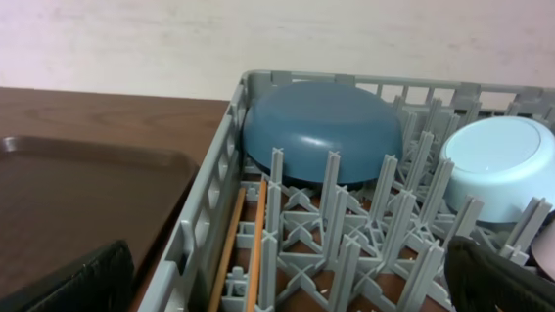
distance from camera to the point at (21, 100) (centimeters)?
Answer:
About 57.9 cm.
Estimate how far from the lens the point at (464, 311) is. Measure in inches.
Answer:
Around 3.4 in.
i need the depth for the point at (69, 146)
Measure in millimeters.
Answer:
About 434 mm from the camera.
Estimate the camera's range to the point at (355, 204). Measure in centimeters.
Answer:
I'd say 34.7 cm.
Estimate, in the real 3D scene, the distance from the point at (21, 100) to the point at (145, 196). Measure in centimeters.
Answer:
Roughly 40.8 cm in a straight line.
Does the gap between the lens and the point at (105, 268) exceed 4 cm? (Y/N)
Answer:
Y.
